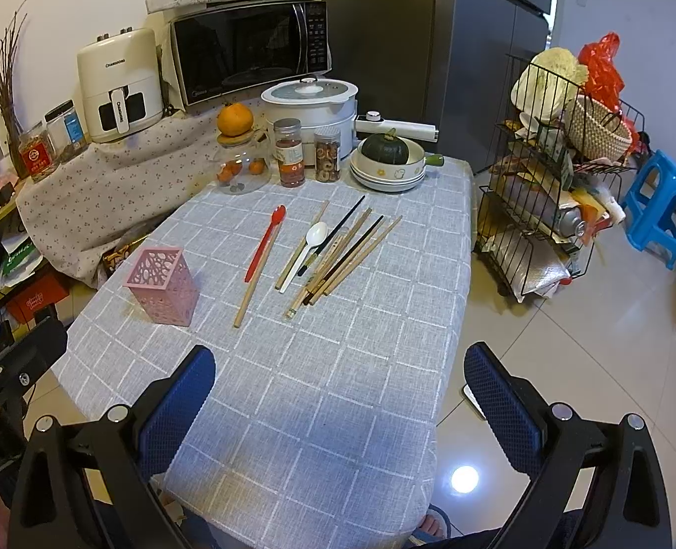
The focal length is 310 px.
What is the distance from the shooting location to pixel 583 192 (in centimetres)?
49.5

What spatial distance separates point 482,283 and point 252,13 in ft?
3.204

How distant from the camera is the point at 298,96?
2.055 feet

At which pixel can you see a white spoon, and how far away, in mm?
(307, 253), 524 mm

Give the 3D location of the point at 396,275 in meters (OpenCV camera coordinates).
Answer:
(0.096, 0.001, 0.495)

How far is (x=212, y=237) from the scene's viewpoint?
55.9 cm

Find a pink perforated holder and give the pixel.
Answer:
[162, 284]

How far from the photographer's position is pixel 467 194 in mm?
644

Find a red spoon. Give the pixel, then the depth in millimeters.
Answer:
(266, 243), 542 millimeters

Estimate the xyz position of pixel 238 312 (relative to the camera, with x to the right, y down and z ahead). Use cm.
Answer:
(-14.9, 5.7, 44.1)

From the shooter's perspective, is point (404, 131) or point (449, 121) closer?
point (404, 131)

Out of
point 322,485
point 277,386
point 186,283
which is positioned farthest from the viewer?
point 186,283

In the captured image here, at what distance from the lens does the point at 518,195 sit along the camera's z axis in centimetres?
62.0

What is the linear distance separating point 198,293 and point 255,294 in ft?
0.324

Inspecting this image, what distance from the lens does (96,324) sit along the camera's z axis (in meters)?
0.416

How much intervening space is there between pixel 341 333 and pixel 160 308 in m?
0.267

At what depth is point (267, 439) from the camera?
32.4 centimetres

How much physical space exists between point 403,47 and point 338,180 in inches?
20.38

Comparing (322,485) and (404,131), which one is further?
(404,131)

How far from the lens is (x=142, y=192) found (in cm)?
71.9
